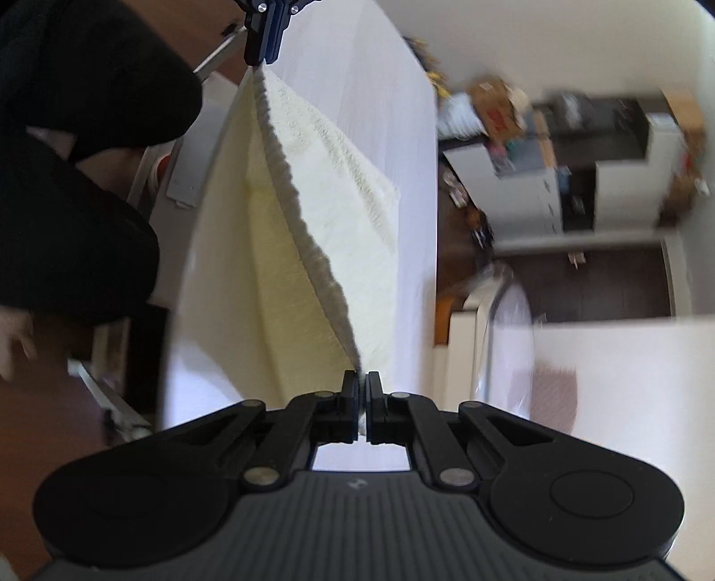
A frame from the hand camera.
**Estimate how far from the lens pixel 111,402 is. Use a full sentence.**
Pixel 111,402 has a depth from the camera of 29.4 cm.

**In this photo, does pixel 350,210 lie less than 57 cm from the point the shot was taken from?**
Yes.

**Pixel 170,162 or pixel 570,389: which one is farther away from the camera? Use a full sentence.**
Of the two, pixel 170,162 and pixel 570,389, the farther is pixel 570,389.

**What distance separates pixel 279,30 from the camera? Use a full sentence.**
In this image, the depth of pixel 279,30 is roughly 17.4 cm.

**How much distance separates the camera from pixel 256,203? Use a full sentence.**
The scene depth at pixel 256,203 is 22.3 cm.

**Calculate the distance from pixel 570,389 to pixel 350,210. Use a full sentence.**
distance from pixel 570,389 to pixel 350,210 is roughly 165.4 cm

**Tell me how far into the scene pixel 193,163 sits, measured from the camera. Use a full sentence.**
Along the camera's viewing axis, pixel 193,163 is 49.1 cm out.

